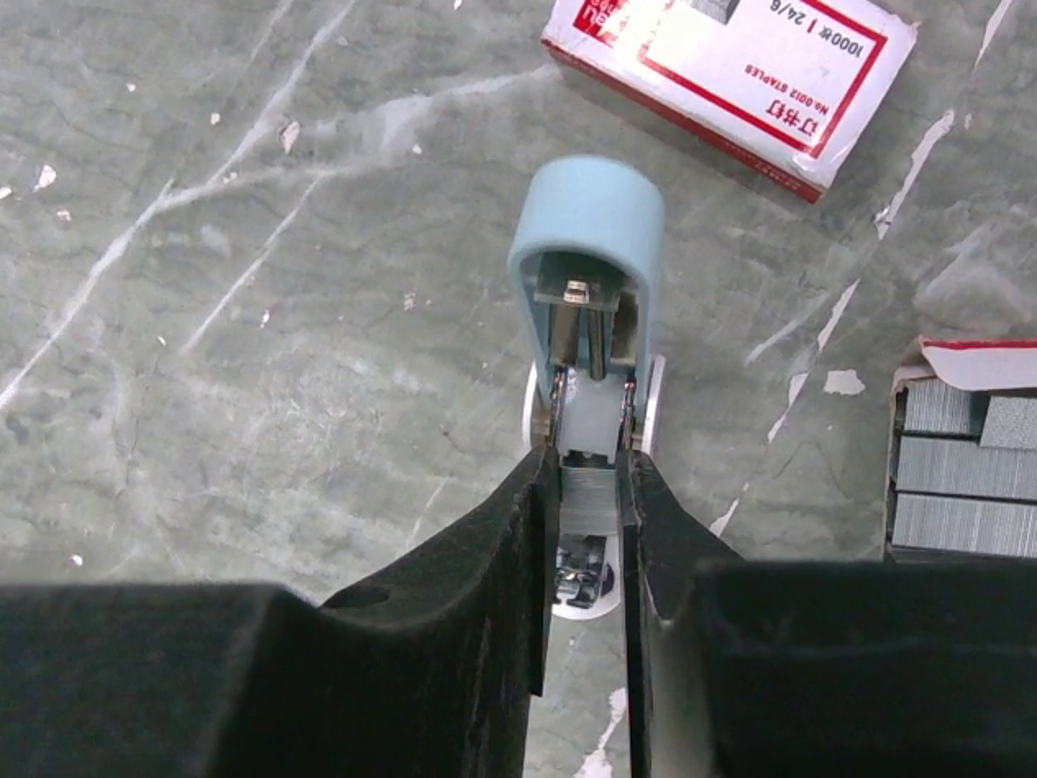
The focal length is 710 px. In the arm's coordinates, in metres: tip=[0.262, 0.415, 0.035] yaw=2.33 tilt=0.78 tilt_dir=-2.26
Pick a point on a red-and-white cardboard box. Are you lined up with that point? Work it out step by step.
Red-and-white cardboard box: pixel (762, 68)
Where the gripper would land if lowered straight down: (594, 466)
Offset right in the image ≈ 0.035 m
Offset up in the image ≈ 0.082 m
Image right, in the arm's axes = (cos(yaw), sin(yaw)) = (cos(2.33), sin(2.33)) = (-0.688, 0.725)
Image up, in the arm's axes = (-sin(yaw), cos(yaw)) = (-0.725, -0.688)
Move = offset right * image right + offset up * image up = 0.035 * (-0.688, 0.725) + 0.082 * (-0.725, -0.688) = (-0.084, -0.031) m
Target = tip + move = (0.262, 0.415) + (-0.084, -0.031) = (0.178, 0.384) m
Length of the move = sqrt((-0.084)^2 + (-0.031)^2) = 0.090 m
Lined up (within 0.02 m)? 0.090 >= 0.02, so no
